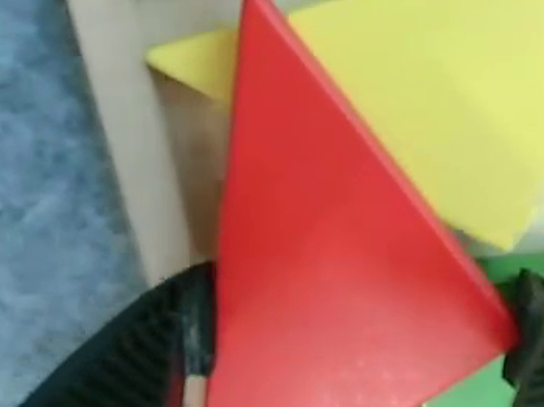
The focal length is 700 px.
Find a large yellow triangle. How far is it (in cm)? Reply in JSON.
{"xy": [481, 62], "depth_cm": 10.6}
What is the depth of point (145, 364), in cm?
9.5
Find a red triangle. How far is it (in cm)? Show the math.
Pixel: (356, 309)
Edge pixels: (217, 255), (484, 276)
Span in pixels = sqrt((484 - 217)^2 + (276 - 255)^2) = 268 px
Actual span: about 4.1 cm
Depth = focal length * actual span / span in pixels = 700 * 4.1 / 268 = 10.7 cm
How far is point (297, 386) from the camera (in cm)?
11.2
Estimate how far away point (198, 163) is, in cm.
11.9
